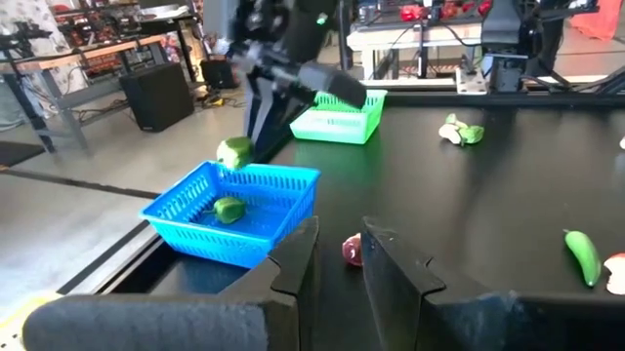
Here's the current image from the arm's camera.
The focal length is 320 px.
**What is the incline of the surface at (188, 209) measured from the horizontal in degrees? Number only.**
77

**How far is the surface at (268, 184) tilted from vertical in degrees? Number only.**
12

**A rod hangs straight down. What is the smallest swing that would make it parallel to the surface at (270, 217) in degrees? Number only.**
89

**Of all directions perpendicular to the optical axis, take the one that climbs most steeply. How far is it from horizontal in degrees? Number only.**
58

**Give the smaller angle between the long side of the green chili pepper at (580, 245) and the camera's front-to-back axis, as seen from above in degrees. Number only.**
17

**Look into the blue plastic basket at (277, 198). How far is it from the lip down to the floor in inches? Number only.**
2

